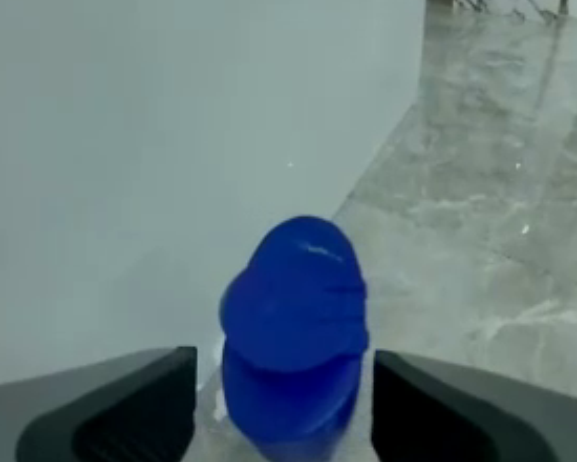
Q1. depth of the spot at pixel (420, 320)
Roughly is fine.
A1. The camera is 24 cm from the spot at pixel (420, 320).

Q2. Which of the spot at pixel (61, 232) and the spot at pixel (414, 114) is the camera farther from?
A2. That would be the spot at pixel (414, 114).

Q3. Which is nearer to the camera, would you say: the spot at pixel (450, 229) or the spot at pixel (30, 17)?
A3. The spot at pixel (30, 17) sits closer.

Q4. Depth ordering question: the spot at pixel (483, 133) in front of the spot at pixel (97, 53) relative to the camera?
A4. No

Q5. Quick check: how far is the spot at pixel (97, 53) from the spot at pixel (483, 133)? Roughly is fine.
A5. It comes to 48 cm.

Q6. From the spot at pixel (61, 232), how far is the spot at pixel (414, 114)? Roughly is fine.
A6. Best guess: 49 cm.

